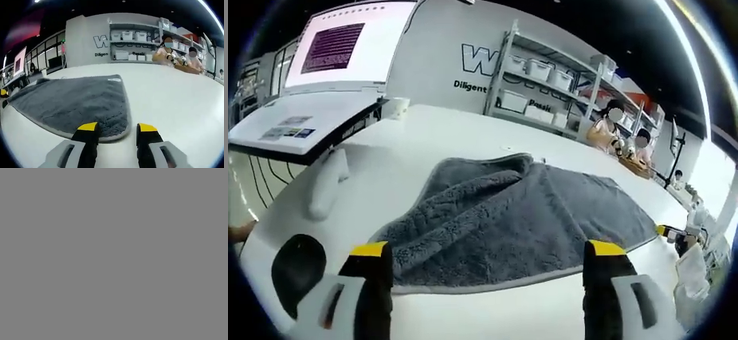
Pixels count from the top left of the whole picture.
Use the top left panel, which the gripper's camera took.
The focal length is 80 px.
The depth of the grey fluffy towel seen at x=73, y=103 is 18.4 centimeters.
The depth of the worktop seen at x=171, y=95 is 19.8 centimeters.
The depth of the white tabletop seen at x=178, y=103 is 15.5 centimeters.
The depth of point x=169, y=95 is 20.3 centimeters.
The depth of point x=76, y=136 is 6.6 centimeters.
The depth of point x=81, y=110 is 15.7 centimeters.
